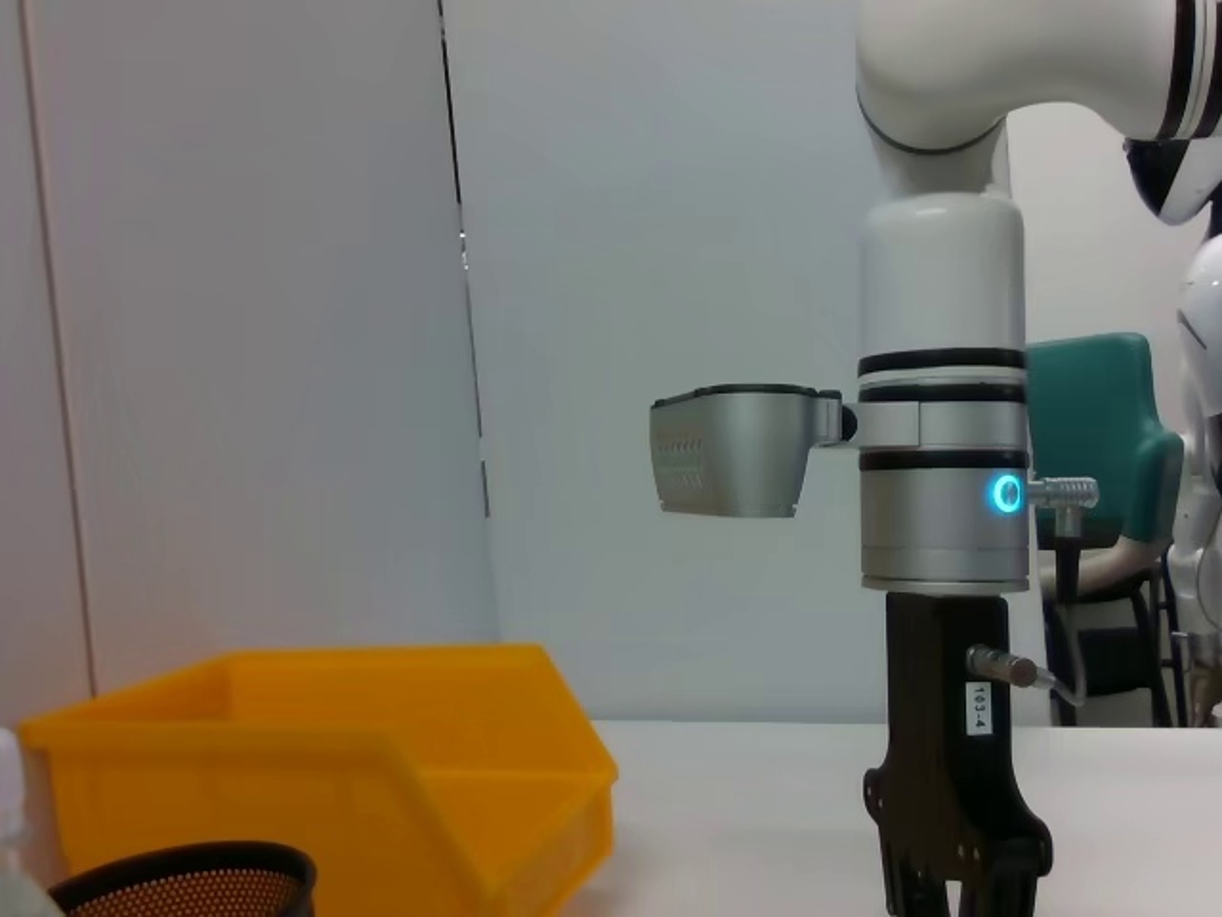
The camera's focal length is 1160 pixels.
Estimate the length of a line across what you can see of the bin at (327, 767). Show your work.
Real size ~ 24.5 cm
Edges: (46, 780), (615, 780)
Apparent size = 615 - 46 = 569 px
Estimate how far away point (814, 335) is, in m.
0.818
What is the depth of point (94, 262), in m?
0.552
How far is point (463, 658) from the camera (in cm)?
56.7
